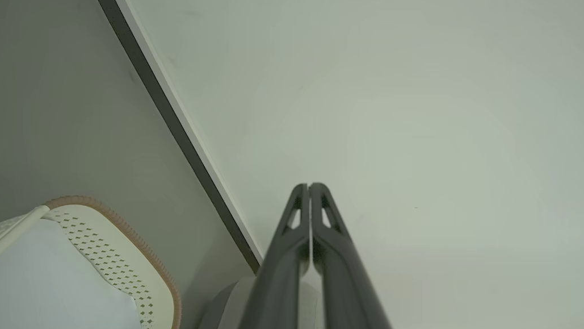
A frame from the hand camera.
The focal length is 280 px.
[INFO] more distant of the spot at (82, 309) / the spot at (199, 57): the spot at (199, 57)
[INFO] distance camera to the spot at (164, 27): 60.9 centimetres
[INFO] lens-to-spot at (91, 86) distance: 55.3 centimetres
[INFO] the spot at (333, 97) z distance from camera: 63.2 centimetres
[INFO] depth to the spot at (199, 296): 73.3 centimetres
[INFO] the spot at (238, 120) camera range: 70.1 centimetres
